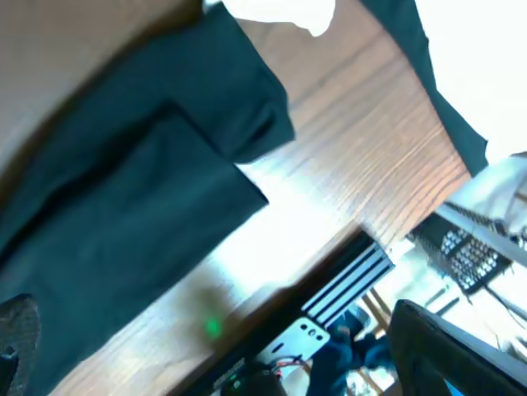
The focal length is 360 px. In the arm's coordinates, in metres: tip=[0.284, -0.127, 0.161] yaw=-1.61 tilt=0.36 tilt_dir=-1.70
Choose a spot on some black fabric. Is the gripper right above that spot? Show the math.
Black fabric: pixel (133, 197)
Going straight down, the gripper lands at: (128, 144)
Error right in the image ≈ -0.001 m
Error up in the image ≈ -0.034 m
Image right, in the arm's axes = (cos(yaw), sin(yaw)) = (cos(-1.61), sin(-1.61)) = (-0.039, -0.999)
Image up, in the arm's axes = (-sin(yaw), cos(yaw)) = (0.999, -0.039)
Move = error right × image right + error up × image up = -0.001 × (-0.039, -0.999) + (-0.034) × (0.999, -0.039) = (-0.034, 0.002) m
Goal = tip + move = (0.284, -0.127) + (-0.034, 0.002) = (0.250, -0.125) m
Length of the move = √((-0.034)² + 0.002²) = 0.034 m
Lined up (within 0.02 m)? 0.034 ≥ 0.02, so no
